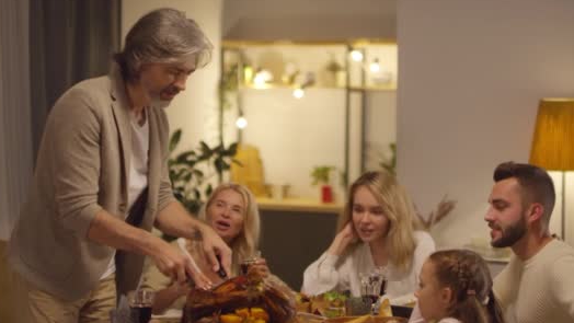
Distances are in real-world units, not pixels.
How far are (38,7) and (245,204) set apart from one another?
5.75 feet

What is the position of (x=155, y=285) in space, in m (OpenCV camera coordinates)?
(-0.51, 0.48, 3.95)

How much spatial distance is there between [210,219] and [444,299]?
1.60 metres

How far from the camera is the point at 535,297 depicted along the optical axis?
2978 millimetres

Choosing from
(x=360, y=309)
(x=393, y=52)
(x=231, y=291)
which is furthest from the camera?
(x=393, y=52)

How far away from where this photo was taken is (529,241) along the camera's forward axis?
3.08 m

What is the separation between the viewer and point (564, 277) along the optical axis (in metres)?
2.86

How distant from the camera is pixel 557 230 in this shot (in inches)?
197

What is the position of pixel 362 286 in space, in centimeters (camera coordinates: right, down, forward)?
(22, 37, 305)

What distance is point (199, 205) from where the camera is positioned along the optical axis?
20.0ft

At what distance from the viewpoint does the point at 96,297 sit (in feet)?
9.53

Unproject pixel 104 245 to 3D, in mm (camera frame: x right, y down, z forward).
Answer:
(-501, 232, 2789)

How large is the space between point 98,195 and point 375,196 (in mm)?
1462

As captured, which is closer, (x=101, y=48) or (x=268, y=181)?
(x=101, y=48)

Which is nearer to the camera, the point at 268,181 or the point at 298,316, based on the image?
the point at 298,316

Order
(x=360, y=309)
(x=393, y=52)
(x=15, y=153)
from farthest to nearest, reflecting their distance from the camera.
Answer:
(x=393, y=52)
(x=15, y=153)
(x=360, y=309)

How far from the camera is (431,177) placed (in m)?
5.19

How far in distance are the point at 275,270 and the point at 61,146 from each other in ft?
14.1

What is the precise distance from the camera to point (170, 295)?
3.56 meters

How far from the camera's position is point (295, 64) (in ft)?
24.1

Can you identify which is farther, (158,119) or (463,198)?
(463,198)

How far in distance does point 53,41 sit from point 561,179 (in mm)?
2615

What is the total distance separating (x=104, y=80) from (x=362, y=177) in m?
1.51
